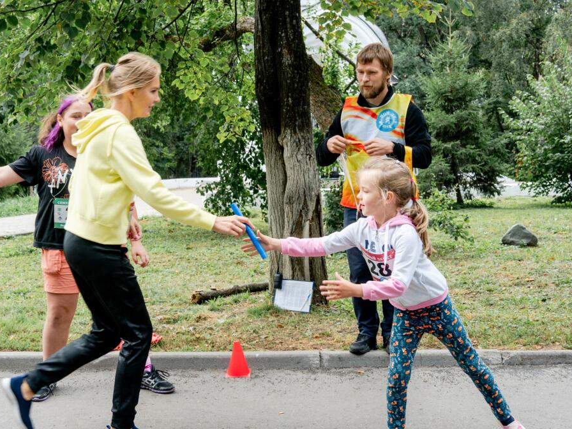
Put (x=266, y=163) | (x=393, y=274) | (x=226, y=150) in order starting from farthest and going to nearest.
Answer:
(x=226, y=150)
(x=266, y=163)
(x=393, y=274)

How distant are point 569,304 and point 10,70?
589 cm

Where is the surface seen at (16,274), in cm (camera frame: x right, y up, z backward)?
(-369, -83, -915)

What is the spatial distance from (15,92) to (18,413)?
4097 mm

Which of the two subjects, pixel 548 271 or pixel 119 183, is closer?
pixel 119 183

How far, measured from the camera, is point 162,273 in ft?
29.5

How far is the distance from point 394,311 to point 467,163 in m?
17.6

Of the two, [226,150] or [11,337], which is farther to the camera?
[226,150]

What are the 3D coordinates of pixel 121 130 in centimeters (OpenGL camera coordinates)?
(-78, 40, -317)

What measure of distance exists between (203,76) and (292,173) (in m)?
2.31

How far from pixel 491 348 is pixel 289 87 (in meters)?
2.71

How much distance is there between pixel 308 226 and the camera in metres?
6.08

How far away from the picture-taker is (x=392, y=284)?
3125 mm

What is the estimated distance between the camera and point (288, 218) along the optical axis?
239 inches

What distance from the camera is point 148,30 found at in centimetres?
662

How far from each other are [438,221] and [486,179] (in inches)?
440

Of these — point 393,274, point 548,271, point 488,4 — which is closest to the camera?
point 393,274

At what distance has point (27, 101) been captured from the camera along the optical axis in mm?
7105

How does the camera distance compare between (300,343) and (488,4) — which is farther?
(488,4)

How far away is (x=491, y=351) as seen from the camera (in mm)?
4995

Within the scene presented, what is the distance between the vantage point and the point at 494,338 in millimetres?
5317

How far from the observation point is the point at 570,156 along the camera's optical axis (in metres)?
17.1

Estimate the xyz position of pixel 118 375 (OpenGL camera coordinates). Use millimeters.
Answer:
(-826, -795, -3295)
